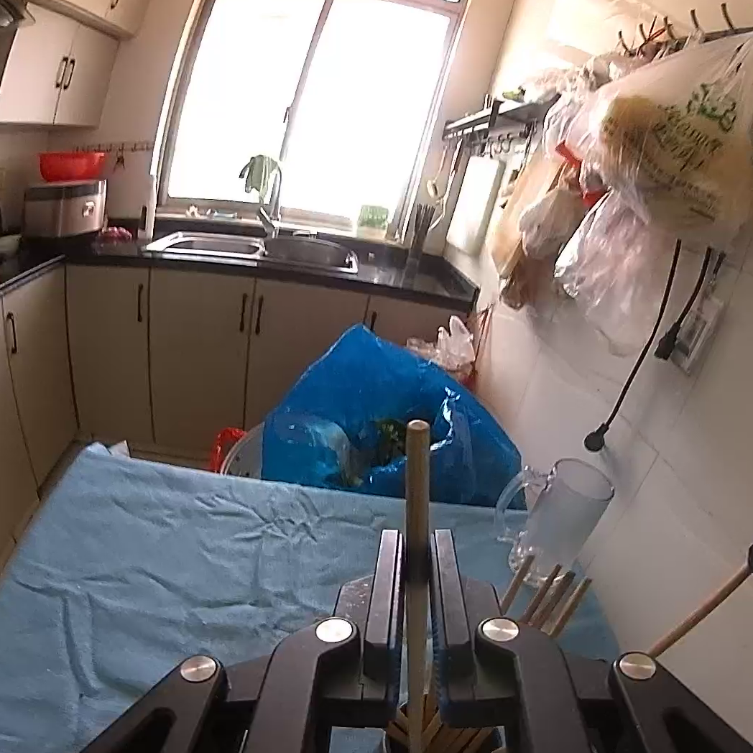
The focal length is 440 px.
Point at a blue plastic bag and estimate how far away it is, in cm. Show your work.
Pixel: (367, 381)
Opposite edges: (284, 399), (500, 426)
Span in the image = sqrt((500 - 284)**2 + (426 - 399)**2) = 218 px
True span ~ 39.6 cm
Distance = focal length * true span / span in the image = 440 * 39.6 / 218 = 79.9 cm
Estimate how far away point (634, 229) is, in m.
0.576
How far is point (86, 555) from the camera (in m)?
0.361
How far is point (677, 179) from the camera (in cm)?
39.0
